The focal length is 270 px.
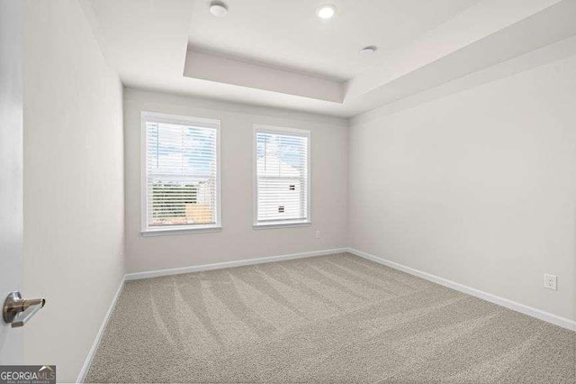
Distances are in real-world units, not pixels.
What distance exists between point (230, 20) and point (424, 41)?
1954 millimetres

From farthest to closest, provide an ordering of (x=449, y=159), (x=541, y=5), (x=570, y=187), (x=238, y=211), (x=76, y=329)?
(x=238, y=211) > (x=449, y=159) > (x=570, y=187) > (x=541, y=5) > (x=76, y=329)

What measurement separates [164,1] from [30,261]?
5.93 ft

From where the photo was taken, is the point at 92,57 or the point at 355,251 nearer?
the point at 92,57

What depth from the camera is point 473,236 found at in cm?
299

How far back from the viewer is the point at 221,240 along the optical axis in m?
3.93

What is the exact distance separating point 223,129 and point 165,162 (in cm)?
93

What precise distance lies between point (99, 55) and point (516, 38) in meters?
3.45

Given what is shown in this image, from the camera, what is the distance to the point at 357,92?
3.71 meters

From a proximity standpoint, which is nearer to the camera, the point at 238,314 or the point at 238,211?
the point at 238,314

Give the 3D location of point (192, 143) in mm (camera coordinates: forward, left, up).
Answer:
(3768, 1343, 675)

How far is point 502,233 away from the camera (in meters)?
2.74

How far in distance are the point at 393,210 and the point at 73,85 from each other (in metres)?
3.83

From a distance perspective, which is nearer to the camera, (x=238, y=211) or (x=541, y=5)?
(x=541, y=5)

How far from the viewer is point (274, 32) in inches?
106

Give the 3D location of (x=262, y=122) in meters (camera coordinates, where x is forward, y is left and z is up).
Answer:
(4.16, 0.40, 1.08)

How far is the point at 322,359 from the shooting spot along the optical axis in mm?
1873

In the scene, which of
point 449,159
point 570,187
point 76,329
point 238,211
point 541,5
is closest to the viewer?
point 76,329

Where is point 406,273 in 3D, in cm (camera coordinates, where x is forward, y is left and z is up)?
(374, -165, -113)

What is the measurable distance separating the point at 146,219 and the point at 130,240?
1.04 ft

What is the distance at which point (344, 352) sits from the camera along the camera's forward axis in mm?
1961

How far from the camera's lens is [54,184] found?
1.29 meters

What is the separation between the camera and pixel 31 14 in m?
1.07
